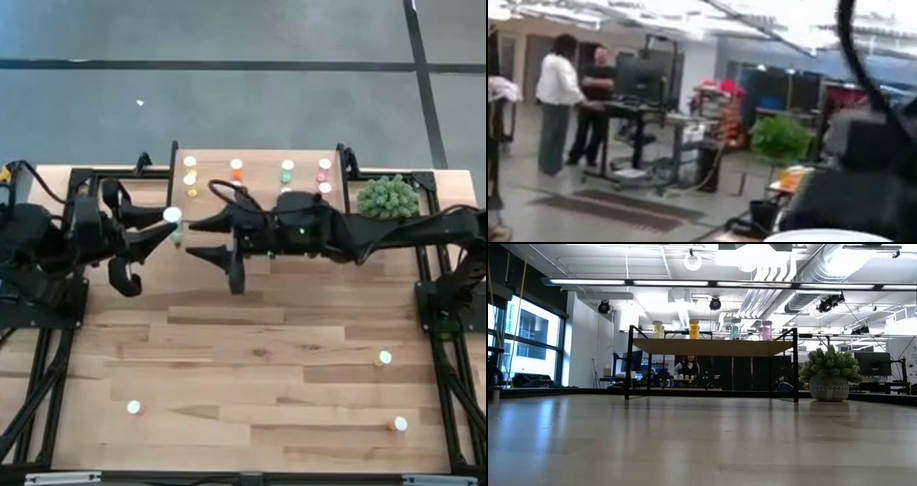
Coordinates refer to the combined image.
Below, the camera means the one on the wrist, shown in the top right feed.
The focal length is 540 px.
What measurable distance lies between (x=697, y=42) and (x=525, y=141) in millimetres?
2118

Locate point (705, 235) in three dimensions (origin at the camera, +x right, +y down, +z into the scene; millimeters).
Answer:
(33, 963, 4488)

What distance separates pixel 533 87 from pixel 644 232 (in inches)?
89.28

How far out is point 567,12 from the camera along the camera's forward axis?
593.1cm

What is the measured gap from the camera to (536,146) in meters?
6.09

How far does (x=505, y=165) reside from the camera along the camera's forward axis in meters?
6.00

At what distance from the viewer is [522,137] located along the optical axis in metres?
6.15

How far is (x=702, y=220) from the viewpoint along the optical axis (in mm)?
4938

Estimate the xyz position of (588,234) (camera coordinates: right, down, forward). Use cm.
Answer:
(-86.6, 89.0, 430.4)

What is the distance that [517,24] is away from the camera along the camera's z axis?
5.82 m

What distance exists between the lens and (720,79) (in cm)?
584.8

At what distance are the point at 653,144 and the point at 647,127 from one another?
20.9 cm

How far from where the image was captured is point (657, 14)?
19.160 ft

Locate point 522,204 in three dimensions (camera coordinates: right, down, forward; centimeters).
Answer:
(-153.4, 73.9, 491.4)

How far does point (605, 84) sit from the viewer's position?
18.954 ft

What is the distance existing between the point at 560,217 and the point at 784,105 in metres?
2.43

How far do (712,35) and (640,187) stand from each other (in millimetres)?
1752
